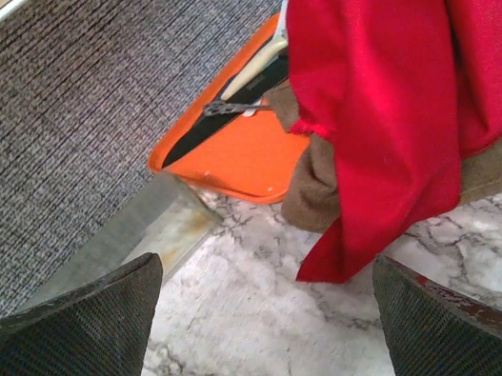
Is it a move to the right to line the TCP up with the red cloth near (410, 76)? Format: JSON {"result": true}
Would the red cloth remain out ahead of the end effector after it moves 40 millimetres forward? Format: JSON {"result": true}
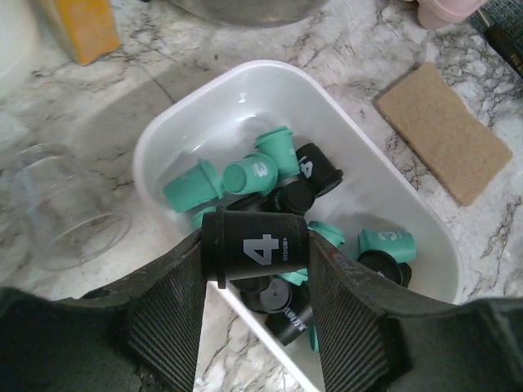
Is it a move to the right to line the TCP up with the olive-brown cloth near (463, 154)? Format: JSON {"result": true}
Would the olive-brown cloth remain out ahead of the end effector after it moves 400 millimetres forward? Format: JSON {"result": false}
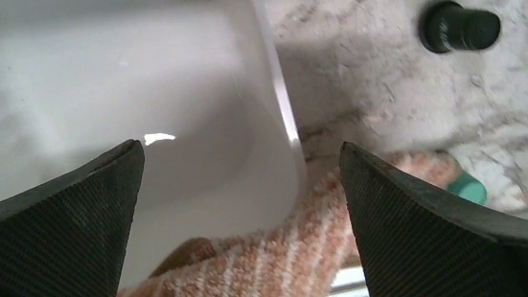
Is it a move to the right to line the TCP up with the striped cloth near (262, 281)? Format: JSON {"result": true}
